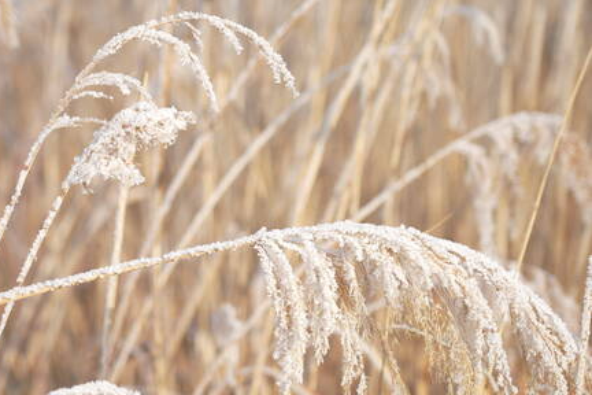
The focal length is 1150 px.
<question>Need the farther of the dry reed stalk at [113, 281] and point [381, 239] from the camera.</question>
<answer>dry reed stalk at [113, 281]</answer>
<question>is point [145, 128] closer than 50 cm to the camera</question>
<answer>no</answer>
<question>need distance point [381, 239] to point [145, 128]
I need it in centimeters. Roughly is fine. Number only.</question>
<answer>14</answer>
